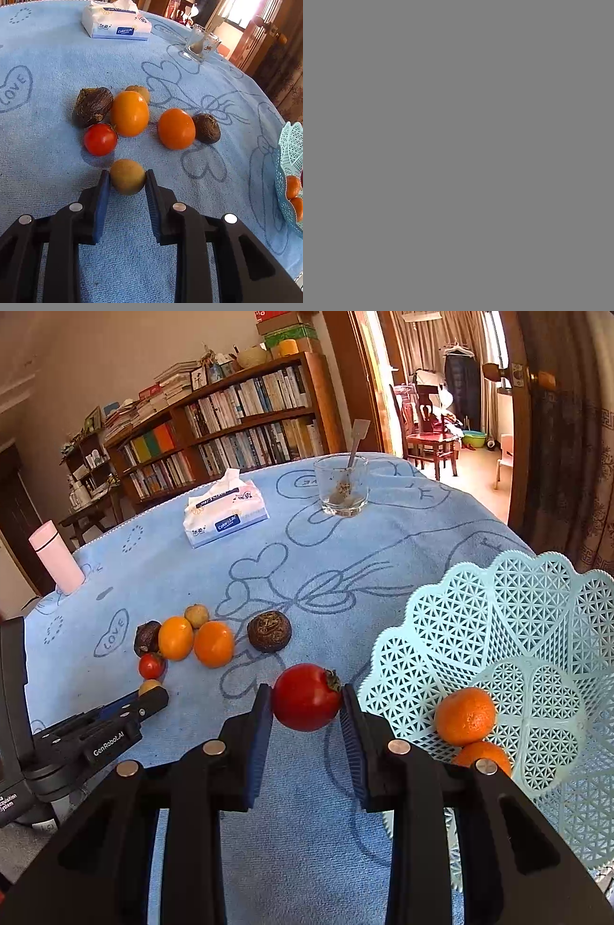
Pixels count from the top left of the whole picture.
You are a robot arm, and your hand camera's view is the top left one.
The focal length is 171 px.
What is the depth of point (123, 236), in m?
0.107
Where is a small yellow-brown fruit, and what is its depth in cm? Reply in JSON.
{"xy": [127, 176], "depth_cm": 11.2}
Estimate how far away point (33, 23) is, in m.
0.267
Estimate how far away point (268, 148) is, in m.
0.218
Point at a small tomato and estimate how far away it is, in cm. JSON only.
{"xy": [100, 140], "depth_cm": 13.2}
